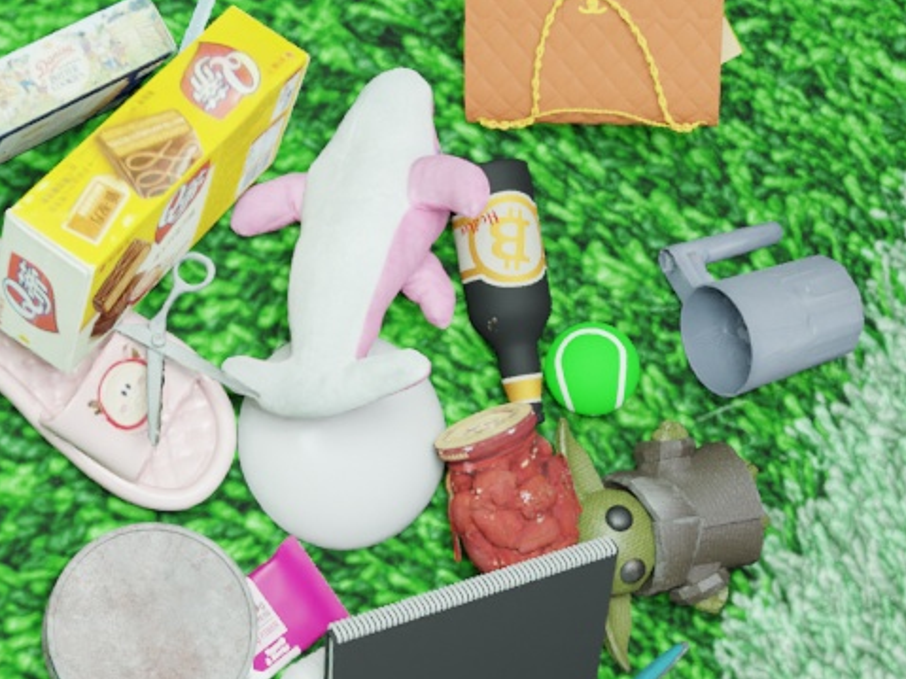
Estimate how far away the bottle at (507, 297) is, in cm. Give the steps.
Endpoints: (487, 161), (523, 403)
True size ≈ 16.9 cm
Apparent size = sqrt((523 - 487)^2 + (403 - 161)^2) = 245 px
Focal length ≈ 1740 px
Depth = focal length * true size / apparent size = 1740 * 16.9 / 245 = 120.0 cm
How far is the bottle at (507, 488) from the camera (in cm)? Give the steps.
Endpoints: (481, 410), (528, 559)
True size ≈ 10.5 cm
Apparent size = sqrt((528 - 481)^2 + (559 - 410)^2) = 156 px
Depth = focal length * true size / apparent size = 1740 * 10.5 / 156 = 117.1 cm
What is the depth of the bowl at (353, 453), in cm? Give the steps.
Endpoints: (240, 465), (442, 465)
True size ≈ 13.5 cm
Apparent size = 442 - 240 = 202 px
Depth = focal length * true size / apparent size = 1740 * 13.5 / 202 = 116.3 cm
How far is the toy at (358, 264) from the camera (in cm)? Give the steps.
Endpoints: (380, 74), (380, 400)
True size ≈ 21.3 cm
Apparent size = 400 - 74 = 326 px
Depth = focal length * true size / apparent size = 1740 * 21.3 / 326 = 113.7 cm
